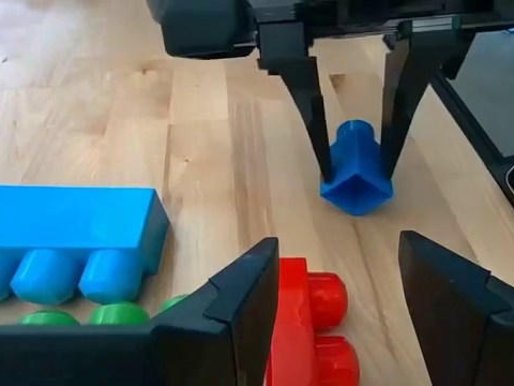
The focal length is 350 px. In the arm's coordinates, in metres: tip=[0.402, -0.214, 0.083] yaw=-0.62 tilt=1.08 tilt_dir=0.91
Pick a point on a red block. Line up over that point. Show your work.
Red block: pixel (312, 314)
Spot straight below the gripper: (313, 320)
Offset right in the picture ≈ 0.000 m
Offset up in the picture ≈ 0.006 m
Picture right, in the arm's axes = (cos(yaw), sin(yaw)) = (cos(-0.62), sin(-0.62)) = (0.814, -0.581)
Picture up, in the arm's axes = (-sin(yaw), cos(yaw)) = (0.581, 0.814)
Move = offset right · picture right + offset up · picture up = 0.000 · (0.814, -0.581) + 0.006 · (0.581, 0.814) = (0.003, 0.005) m
Target = tip + move = (0.402, -0.214) + (0.003, 0.005) = (0.405, -0.209) m
Length of the move = √(0.003² + 0.005²) = 0.006 m
Already lined up (within 0.02 m)? 0.006 < 0.02, so yes
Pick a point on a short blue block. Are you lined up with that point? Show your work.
Short blue block: pixel (357, 171)
Spot straight below the gripper: (313, 320)
Offset right in the picture ≈ 0.027 m
Offset up in the picture ≈ 0.084 m
Picture right, in the arm's axes = (cos(yaw), sin(yaw)) = (cos(-0.62), sin(-0.62)) = (0.814, -0.581)
Picture up, in the arm's axes = (-sin(yaw), cos(yaw)) = (0.581, 0.814)
Move = offset right · picture right + offset up · picture up = 0.027 · (0.814, -0.581) + 0.084 · (0.581, 0.814) = (0.071, 0.053) m
Target = tip + move = (0.402, -0.214) + (0.071, 0.053) = (0.473, -0.161) m
Length of the move = √(0.071² + 0.053²) = 0.089 m
Lined up (within 0.02 m)? 0.089 ≥ 0.02, so no
